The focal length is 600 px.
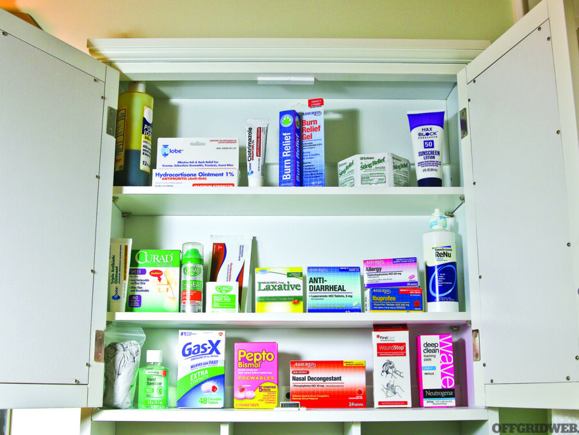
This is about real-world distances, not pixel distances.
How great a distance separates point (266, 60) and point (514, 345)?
2.83ft

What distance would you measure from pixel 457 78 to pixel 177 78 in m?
0.70

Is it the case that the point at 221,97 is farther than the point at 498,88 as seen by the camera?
Yes

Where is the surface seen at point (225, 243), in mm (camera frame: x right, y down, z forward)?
(-162, 67, 1508)

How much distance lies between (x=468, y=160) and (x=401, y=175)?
0.17 m

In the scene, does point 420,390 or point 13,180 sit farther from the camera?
point 420,390

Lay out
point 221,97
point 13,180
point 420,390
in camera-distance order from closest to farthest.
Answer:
point 13,180
point 420,390
point 221,97

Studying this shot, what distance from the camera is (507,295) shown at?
1225 millimetres

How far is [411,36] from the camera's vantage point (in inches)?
64.0

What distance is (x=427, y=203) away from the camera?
4.89ft

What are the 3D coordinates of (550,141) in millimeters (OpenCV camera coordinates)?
(483, -140, 1108)

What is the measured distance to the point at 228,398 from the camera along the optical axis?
1488mm

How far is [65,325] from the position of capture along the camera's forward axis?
1229 millimetres

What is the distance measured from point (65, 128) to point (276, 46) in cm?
54

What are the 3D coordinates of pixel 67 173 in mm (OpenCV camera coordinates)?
(-477, -95, 1277)

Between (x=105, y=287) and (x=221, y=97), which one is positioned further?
(x=221, y=97)

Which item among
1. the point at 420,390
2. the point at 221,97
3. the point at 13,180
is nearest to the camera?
the point at 13,180

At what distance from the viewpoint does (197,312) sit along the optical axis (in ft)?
4.47

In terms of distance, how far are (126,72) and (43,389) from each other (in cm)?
76

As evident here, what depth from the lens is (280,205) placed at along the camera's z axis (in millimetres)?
1493

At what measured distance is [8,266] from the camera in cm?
114

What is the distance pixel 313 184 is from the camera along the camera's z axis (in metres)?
1.47

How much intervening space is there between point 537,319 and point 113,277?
0.92 m
